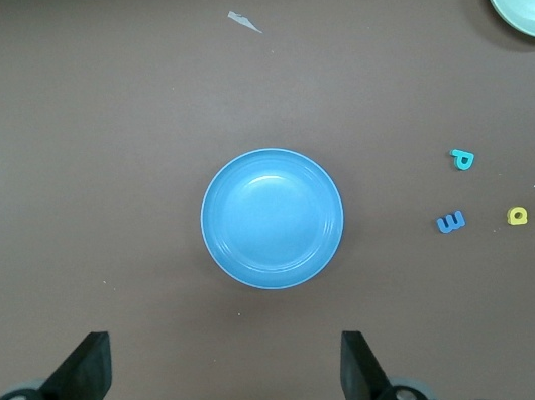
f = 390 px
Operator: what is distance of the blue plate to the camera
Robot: 55.9 centimeters
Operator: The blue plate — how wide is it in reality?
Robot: 19.8 centimeters
